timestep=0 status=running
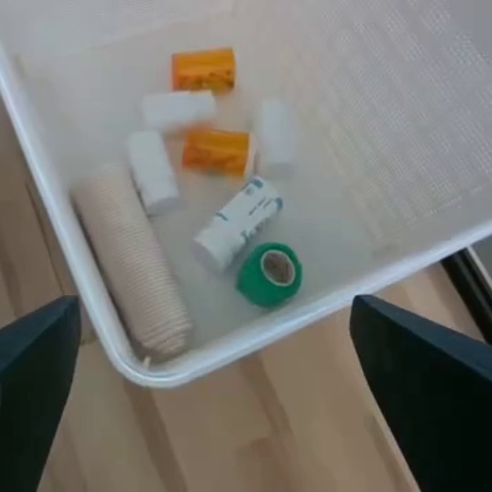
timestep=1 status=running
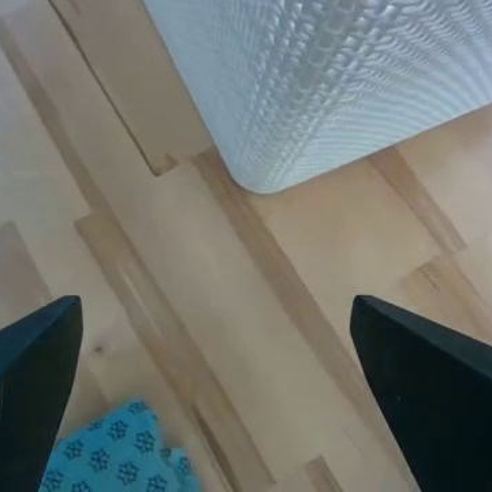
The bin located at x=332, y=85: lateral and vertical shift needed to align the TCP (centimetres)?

Right 3.3 centimeters, up 5.4 centimeters

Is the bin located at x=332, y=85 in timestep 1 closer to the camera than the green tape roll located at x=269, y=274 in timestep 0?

Yep

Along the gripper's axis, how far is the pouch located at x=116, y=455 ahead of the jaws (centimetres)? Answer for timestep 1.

6.9 centimeters

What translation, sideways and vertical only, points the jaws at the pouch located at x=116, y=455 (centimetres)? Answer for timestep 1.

Left 4.4 centimeters, down 11.5 centimeters

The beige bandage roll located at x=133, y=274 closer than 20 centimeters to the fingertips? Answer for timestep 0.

Nope

